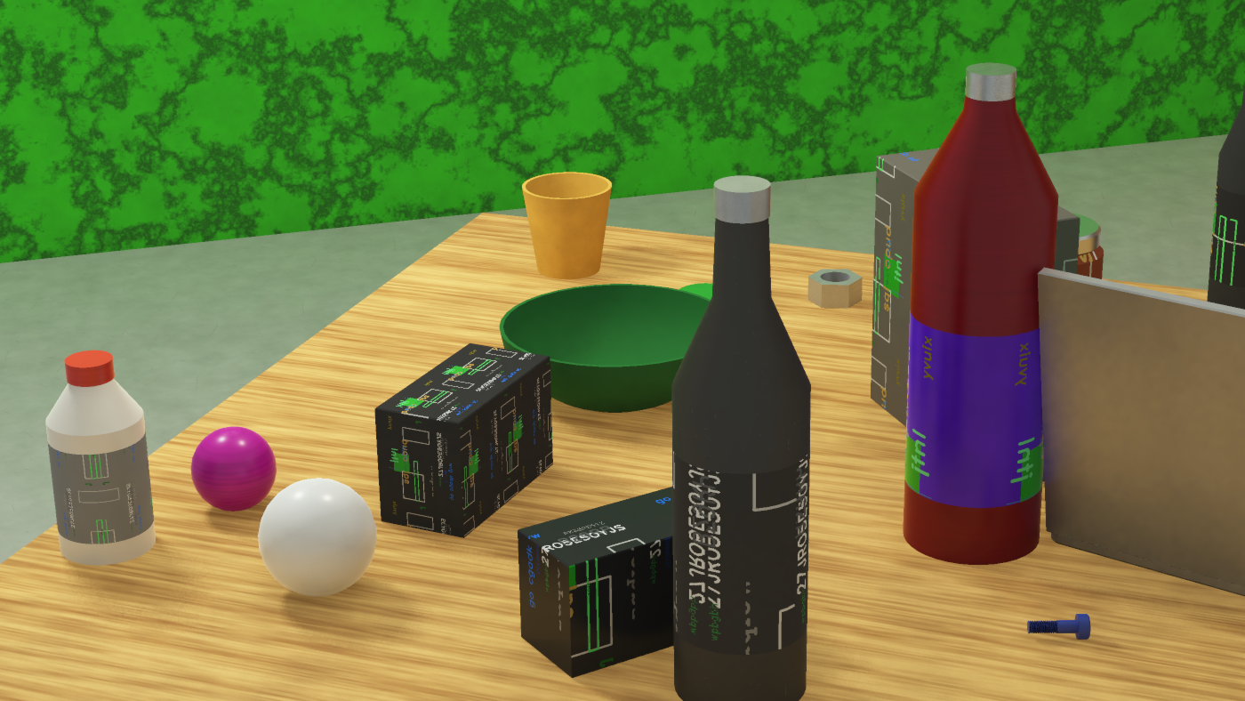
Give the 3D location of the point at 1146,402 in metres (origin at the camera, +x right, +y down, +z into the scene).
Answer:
(0.317, 0.031, 1.419)

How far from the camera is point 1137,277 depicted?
4.335 metres

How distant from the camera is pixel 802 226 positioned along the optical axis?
4.637m

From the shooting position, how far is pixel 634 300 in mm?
1820

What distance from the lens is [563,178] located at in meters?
2.030

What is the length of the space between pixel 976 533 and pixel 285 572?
17.00 inches

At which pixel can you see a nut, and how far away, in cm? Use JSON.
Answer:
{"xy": [835, 288], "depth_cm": 191.8}

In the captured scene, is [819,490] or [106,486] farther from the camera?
[819,490]

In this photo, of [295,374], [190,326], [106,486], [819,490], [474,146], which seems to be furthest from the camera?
[474,146]

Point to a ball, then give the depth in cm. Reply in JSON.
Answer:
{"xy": [317, 537], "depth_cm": 142.1}

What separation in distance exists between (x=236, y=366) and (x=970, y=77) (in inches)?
107.27

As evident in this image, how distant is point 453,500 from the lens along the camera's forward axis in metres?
1.528

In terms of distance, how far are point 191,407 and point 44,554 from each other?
232.1 cm

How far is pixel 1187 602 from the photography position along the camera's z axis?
143.8 centimetres

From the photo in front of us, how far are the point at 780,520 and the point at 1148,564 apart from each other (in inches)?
12.50

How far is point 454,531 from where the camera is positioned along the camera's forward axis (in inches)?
60.50

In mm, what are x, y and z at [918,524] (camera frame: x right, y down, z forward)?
(189, 111, 1502)

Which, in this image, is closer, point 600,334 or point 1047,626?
point 1047,626

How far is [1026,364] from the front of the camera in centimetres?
144.6
